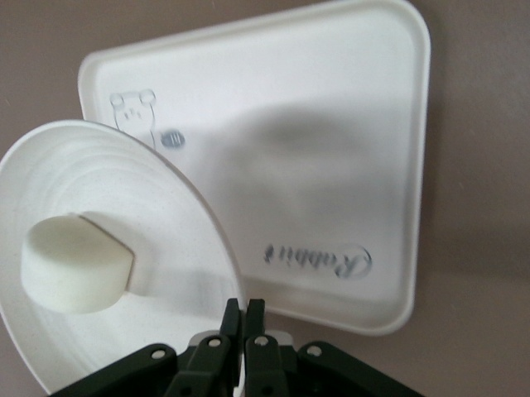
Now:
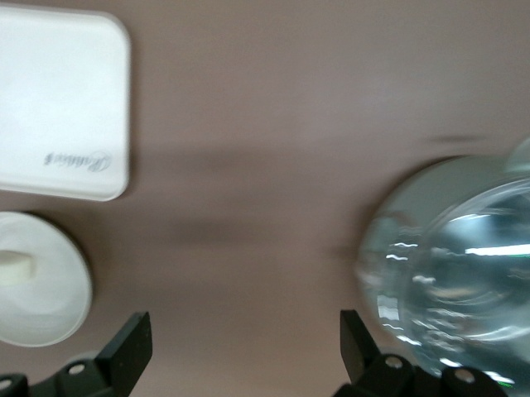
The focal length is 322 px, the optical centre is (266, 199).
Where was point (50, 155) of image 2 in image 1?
[272, 248]
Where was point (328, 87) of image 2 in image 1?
out of view
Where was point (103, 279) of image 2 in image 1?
out of view
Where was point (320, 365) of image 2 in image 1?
out of view
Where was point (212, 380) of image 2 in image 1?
out of view
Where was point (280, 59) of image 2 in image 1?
out of view
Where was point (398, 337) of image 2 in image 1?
out of view
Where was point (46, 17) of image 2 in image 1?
[266, 28]
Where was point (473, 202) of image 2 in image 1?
out of view
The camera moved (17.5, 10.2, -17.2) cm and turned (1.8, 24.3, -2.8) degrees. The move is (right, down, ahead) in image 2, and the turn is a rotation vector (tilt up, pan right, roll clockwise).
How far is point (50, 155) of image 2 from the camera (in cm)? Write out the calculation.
In image 1: (272, 248)
Lens distortion: small
Corrected for the turn = (272, 248) rotated by (-1.8, -24.3, 2.8) degrees = (124, 260)
Parallax in y = 260 - 155 = 105 px
Pixels from centre = 260 - 199 = 61 px
Depth = (focal length * move down - pixels from centre * move ahead) / parallax = (322 * 10.2 - 61 * (-17.2)) / 105 = (3284.4 - (-1049.2)) / 105 = 4333.6 / 105 = 41.3 cm
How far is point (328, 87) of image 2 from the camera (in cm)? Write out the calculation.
In image 1: out of view, so can't triangulate
Depth by eye ~ 37.1 cm
